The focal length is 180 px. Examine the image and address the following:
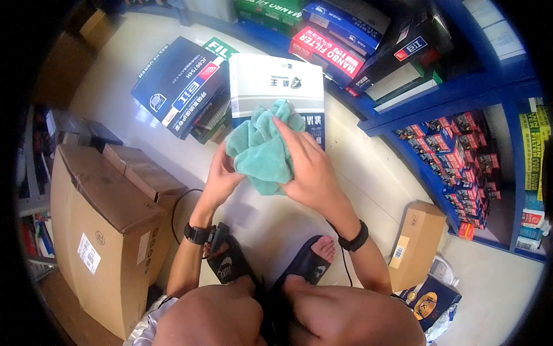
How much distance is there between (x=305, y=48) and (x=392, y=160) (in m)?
0.51

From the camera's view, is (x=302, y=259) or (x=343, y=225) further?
(x=302, y=259)

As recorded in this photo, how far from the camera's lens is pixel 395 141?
513 millimetres

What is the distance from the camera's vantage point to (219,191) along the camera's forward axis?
12.27 inches

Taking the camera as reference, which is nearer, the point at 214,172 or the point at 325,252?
the point at 214,172

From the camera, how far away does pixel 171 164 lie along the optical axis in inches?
19.00

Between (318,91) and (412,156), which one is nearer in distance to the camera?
(318,91)

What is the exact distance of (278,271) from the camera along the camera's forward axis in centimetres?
55.9

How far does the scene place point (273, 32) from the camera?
40.7 centimetres

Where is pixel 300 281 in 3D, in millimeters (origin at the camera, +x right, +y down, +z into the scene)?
(41, 293, 450)

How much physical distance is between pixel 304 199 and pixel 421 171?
586 mm

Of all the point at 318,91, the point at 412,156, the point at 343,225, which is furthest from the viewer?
the point at 412,156

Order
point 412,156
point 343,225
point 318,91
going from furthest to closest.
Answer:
1. point 412,156
2. point 318,91
3. point 343,225

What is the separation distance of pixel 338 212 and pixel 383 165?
1.411ft

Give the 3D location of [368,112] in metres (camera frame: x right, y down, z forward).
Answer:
(0.256, -0.211, 0.484)

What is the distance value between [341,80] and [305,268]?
0.55 m

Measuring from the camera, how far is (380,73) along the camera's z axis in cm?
30.9

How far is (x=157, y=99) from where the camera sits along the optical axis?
30.4 cm

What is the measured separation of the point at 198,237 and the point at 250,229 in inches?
9.31

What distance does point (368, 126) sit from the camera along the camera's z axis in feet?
1.76

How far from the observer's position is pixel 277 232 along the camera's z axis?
54.3 centimetres

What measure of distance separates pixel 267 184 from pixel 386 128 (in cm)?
43.1

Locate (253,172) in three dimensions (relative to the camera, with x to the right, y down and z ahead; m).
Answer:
(-0.052, -0.012, 0.277)
